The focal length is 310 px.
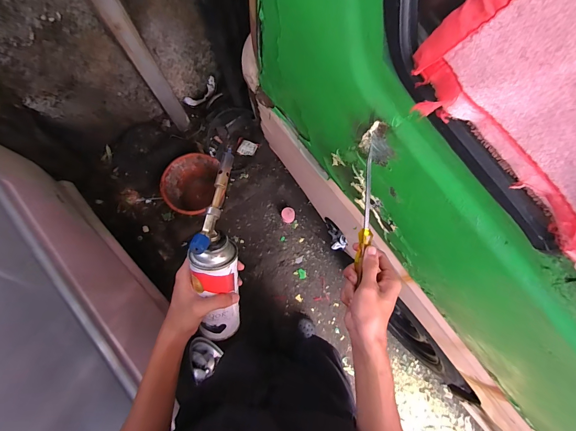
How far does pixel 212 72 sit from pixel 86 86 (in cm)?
55.7

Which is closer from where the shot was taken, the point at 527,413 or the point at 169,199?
the point at 527,413

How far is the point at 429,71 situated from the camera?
0.303 m

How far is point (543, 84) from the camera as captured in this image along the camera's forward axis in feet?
0.784

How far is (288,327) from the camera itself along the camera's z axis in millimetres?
1360

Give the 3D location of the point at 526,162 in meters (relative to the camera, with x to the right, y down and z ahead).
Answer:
(0.218, -0.049, 0.283)

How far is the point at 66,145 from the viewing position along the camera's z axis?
4.100 feet

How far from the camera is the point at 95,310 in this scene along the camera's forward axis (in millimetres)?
701

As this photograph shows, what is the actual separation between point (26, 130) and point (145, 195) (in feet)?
1.649

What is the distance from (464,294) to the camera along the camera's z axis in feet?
1.733

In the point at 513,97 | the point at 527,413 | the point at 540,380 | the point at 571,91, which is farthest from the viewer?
the point at 527,413

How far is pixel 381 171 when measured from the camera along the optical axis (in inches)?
19.09

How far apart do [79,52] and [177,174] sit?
21.21 inches

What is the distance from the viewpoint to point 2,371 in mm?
442

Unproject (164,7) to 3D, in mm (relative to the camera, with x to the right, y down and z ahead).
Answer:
(-427, -723, 1076)

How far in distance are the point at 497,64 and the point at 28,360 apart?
2.323ft

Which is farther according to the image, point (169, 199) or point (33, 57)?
point (169, 199)

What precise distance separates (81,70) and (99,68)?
0.061 metres

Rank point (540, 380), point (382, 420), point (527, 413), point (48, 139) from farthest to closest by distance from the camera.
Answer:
1. point (48, 139)
2. point (527, 413)
3. point (540, 380)
4. point (382, 420)

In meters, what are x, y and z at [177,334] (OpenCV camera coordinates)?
(-0.154, 0.166, 0.433)

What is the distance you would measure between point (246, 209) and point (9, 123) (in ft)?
2.893

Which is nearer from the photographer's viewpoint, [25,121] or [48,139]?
[25,121]

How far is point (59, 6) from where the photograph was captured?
874mm
